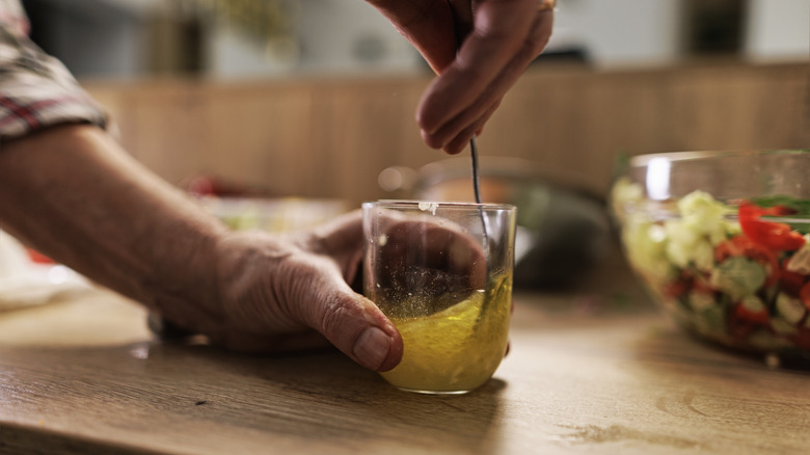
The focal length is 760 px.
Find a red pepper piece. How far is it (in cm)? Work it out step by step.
Location: (768, 228)
Opposite edges: (739, 210), (803, 245)
Span in pixels = √((803 − 739)² + (245 − 210)²) = 73 px
Physical span ≈ 4.0 cm
Depth = focal length × physical span / span in pixels = 760 × 4.0 / 73 = 41.6 cm
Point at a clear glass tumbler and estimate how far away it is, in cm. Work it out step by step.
Location: (441, 288)
Opposite edges: (429, 203), (458, 392)
Span in pixels = √((458 − 429)² + (392 − 203)²) = 191 px
Physical span ≈ 9.0 cm
Depth = focal length × physical span / span in pixels = 760 × 9.0 / 191 = 35.8 cm
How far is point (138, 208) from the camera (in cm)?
46.0
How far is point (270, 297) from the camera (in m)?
0.41
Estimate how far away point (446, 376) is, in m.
0.36
